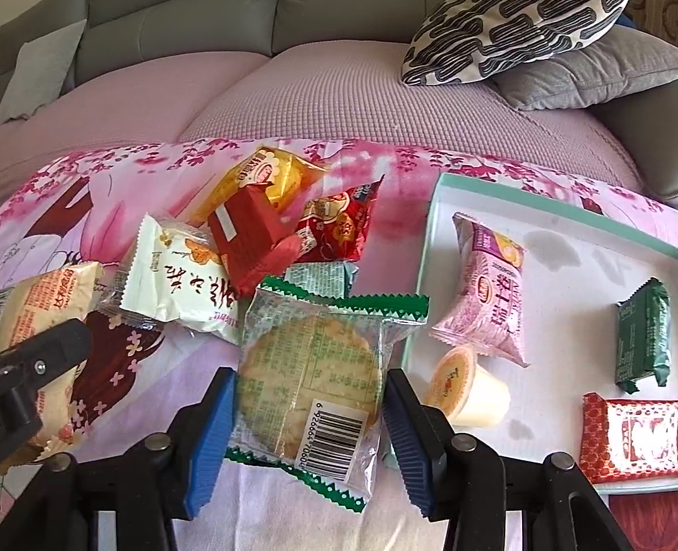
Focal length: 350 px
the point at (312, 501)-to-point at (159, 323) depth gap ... 6.9 cm
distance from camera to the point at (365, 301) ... 12.4 cm
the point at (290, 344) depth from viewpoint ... 11.3 cm
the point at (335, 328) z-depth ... 11.5 cm
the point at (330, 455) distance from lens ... 10.1 cm
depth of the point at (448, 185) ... 28.9 cm
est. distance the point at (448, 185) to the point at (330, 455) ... 25.2 cm
